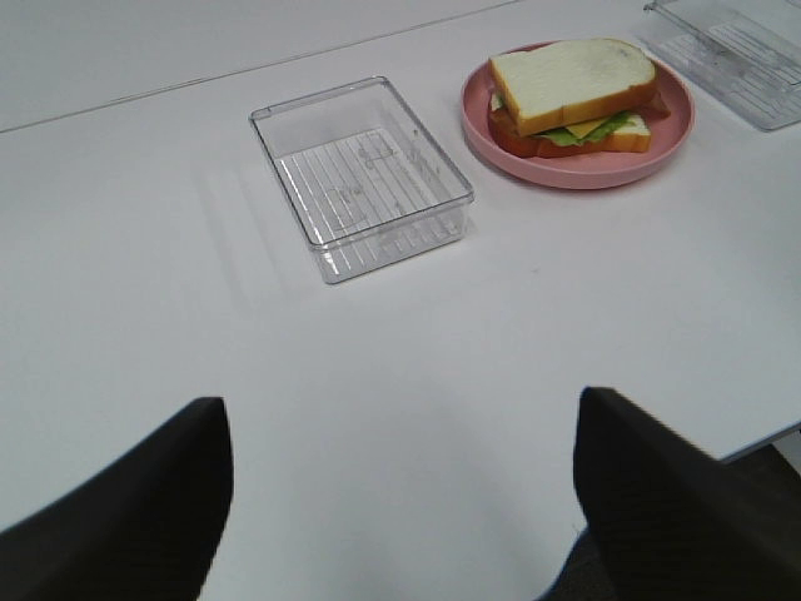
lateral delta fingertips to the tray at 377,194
1.2 centimeters left.

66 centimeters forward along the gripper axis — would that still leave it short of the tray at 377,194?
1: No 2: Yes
1

